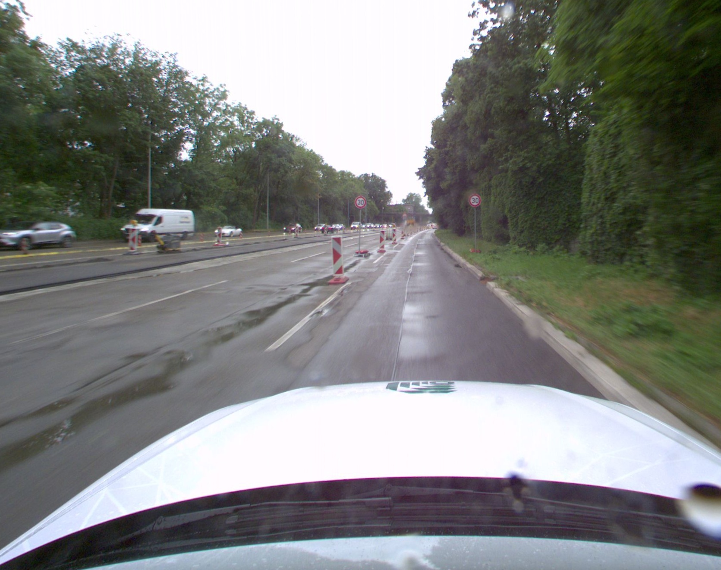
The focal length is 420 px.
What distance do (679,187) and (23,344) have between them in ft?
33.1

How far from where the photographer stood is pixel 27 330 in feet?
23.0

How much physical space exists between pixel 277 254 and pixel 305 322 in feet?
52.2

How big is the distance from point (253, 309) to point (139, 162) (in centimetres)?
3793

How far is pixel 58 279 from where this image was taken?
41.3 ft

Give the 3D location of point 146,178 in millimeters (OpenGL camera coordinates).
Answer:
(-19054, 9710, -39804)

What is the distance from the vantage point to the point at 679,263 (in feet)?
22.6

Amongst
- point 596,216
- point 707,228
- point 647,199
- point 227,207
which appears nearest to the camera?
point 707,228

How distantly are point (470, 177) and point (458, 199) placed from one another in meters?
2.87

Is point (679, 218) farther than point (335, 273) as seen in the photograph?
No

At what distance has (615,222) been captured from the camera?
33.5 ft

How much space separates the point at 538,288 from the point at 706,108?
4.46 m

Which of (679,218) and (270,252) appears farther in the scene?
(270,252)

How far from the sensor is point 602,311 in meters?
5.61

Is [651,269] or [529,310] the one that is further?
[651,269]

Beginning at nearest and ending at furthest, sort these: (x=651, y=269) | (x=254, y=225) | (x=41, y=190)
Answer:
(x=651, y=269) → (x=41, y=190) → (x=254, y=225)

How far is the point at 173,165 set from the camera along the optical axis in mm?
48432

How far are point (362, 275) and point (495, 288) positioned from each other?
4.85m

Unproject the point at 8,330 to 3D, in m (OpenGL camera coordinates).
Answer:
(-5.12, -0.59, -7.14)

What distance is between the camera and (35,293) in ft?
35.6

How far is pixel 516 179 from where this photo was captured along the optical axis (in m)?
19.5

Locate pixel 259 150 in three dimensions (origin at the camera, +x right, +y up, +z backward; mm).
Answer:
(-13638, 18414, -58198)

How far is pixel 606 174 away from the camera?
34.6 feet
